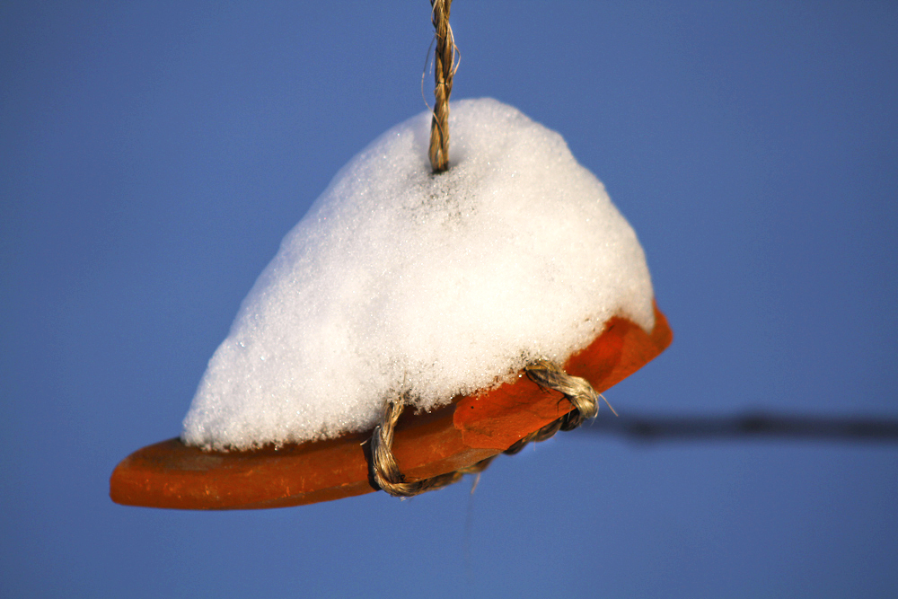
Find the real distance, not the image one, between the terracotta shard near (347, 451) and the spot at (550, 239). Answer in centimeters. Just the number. 5.6
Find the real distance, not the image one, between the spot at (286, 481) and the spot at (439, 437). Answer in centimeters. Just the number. 2.9
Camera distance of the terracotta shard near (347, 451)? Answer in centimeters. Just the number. 12.6
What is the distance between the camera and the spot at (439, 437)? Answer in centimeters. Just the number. 12.3
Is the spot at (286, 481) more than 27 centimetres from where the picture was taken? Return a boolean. False
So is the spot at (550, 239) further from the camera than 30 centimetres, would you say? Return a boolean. False
